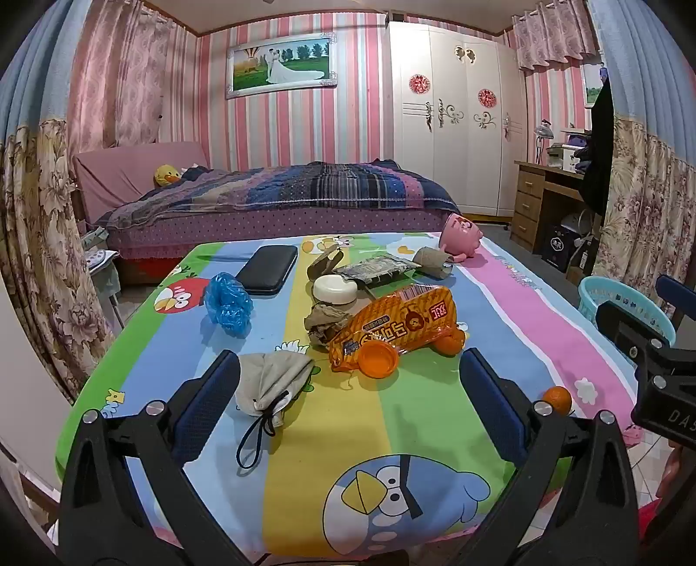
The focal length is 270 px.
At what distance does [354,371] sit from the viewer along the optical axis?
0.257m

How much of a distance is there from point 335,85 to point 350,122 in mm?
501

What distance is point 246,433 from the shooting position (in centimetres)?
18.0

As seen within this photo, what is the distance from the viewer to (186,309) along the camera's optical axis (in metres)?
0.350

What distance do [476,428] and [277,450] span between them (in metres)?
0.165

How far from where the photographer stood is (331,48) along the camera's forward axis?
2.285m

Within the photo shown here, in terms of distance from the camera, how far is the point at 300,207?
118.8 cm

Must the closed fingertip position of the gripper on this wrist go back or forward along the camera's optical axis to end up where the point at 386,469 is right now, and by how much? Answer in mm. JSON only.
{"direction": "forward", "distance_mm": 30}

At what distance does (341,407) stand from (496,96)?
314.7cm

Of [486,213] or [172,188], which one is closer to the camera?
[172,188]

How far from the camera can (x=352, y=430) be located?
195mm

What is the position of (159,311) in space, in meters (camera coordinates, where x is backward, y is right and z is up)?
(-0.339, -0.292, -0.054)

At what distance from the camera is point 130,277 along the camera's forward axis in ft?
4.324

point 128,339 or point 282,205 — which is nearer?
point 128,339

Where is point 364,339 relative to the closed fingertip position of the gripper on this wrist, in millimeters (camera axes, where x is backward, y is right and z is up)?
(-147, 17, -31)

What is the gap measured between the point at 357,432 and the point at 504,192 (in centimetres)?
305.9

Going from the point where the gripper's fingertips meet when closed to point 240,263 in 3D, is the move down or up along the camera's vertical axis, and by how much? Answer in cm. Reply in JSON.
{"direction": "up", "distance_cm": 6.1}

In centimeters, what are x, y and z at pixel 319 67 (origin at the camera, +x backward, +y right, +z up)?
(-239.7, -32.4, 240.5)

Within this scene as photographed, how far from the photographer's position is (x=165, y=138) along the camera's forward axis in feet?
6.734

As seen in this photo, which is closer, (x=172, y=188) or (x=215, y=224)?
(x=215, y=224)

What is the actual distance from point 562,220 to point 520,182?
505 millimetres

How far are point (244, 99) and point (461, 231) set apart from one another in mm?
3221

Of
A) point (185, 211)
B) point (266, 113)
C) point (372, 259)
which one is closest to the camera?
point (372, 259)

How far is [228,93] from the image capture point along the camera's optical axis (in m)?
2.454

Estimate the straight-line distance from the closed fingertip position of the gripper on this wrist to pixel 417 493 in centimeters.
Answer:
12.7

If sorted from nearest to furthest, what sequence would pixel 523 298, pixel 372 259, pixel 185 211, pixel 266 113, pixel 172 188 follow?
pixel 523 298
pixel 372 259
pixel 185 211
pixel 172 188
pixel 266 113

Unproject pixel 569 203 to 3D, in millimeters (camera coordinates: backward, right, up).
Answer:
(-1559, 1780, 587)
